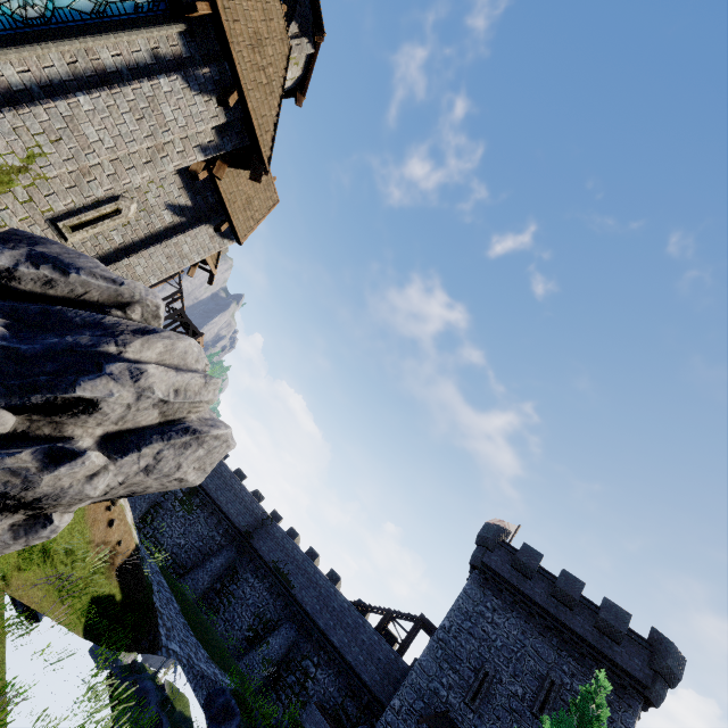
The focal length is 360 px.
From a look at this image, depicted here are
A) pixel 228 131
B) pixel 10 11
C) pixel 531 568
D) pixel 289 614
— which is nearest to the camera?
pixel 10 11

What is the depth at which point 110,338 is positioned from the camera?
22.2 feet

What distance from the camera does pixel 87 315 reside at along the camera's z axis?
6801 mm

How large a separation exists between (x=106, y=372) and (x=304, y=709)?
1117 inches

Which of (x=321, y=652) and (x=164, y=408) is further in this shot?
(x=321, y=652)

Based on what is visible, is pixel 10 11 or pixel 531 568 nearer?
pixel 10 11

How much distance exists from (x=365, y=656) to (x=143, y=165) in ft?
98.1

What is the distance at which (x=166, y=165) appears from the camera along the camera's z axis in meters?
7.75

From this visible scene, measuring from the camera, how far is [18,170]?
6086 mm

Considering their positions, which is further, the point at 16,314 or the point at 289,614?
the point at 289,614

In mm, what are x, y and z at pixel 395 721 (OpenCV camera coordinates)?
(1720, 19672, 20016)

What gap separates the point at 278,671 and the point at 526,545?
19.2 m

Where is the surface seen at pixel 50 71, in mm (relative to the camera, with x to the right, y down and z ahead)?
(-5223, -4882, 6066)

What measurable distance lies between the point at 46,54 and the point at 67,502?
767 centimetres

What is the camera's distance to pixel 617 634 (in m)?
20.6

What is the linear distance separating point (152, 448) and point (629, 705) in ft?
89.1

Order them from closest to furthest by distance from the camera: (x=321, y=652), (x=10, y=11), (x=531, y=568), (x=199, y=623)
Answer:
(x=10, y=11) → (x=199, y=623) → (x=531, y=568) → (x=321, y=652)

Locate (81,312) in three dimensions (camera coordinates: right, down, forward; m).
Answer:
(-5.26, -0.96, 6.77)

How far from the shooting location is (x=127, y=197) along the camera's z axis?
9945mm

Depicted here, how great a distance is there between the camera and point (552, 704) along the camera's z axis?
1953 centimetres

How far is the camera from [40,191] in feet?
21.4

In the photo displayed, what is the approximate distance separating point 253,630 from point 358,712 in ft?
30.3

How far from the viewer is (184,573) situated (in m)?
30.0
